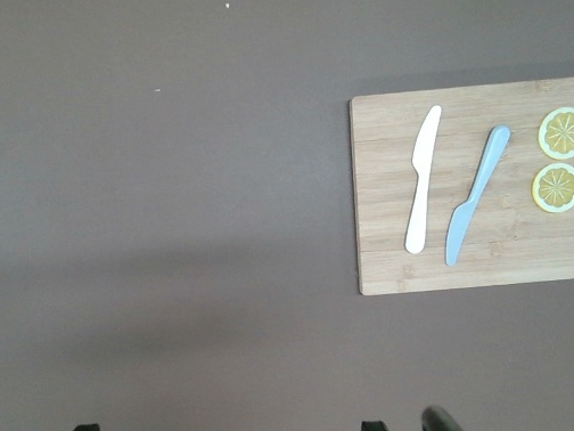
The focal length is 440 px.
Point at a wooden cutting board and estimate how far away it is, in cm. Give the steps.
Position in the image: (516, 243)
Opposite edges: (483, 85), (499, 284)
Size in the image = √((499 - 483)² + (284 - 85)²) = 200 px
Real size ≈ 23.7 cm
Distance from the camera = focal length × real size / size in the image = 440 × 23.7 / 200 = 52.1 cm
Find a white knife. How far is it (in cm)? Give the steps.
Position in the image: (423, 153)
Opposite edges: (412, 252), (430, 109)
Size in the image = √((430 - 412)² + (252 - 109)²) = 144 px
Real size ≈ 16.7 cm
Distance from the camera = focal length × real size / size in the image = 440 × 16.7 / 144 = 51.0 cm
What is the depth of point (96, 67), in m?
0.522
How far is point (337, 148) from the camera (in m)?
0.531
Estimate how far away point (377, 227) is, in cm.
53.3
